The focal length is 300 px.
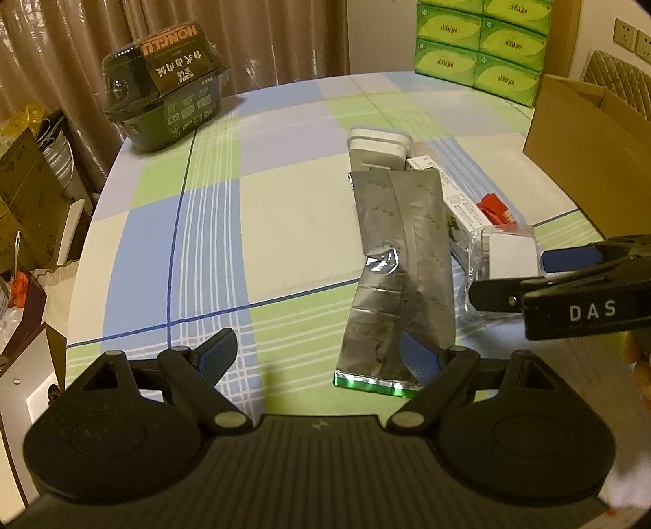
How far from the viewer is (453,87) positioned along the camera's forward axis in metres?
0.492

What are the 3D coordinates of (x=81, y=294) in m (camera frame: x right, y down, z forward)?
(-0.255, 0.038, 0.248)

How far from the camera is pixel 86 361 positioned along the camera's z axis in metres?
0.204

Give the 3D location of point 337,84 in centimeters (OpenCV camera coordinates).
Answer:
(3.1, -33.0, 50.3)

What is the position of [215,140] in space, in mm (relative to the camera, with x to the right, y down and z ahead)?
(-153, -173, 400)

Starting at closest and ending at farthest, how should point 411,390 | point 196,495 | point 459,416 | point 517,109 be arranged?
point 196,495 < point 459,416 < point 411,390 < point 517,109

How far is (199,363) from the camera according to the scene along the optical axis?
3.87 inches

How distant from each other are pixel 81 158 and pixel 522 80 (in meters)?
1.707

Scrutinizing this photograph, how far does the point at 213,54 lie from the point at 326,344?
17.61 inches

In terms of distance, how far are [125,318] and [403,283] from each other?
0.237 metres

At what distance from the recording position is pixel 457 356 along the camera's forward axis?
0.092 metres

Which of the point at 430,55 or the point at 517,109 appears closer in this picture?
the point at 517,109

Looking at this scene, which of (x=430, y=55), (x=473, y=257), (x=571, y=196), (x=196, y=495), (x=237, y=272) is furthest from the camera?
(x=430, y=55)

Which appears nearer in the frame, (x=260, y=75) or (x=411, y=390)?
(x=411, y=390)

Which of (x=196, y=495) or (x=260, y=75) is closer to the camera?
(x=196, y=495)

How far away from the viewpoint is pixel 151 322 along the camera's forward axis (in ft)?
0.752

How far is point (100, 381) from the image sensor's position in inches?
2.77

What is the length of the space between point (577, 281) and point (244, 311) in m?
0.226

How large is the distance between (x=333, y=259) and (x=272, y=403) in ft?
0.419

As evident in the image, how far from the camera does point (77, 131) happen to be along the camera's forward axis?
96.5cm

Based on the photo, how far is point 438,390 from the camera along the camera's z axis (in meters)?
0.072

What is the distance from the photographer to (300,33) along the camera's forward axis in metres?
1.073

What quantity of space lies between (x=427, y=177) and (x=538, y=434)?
0.739ft
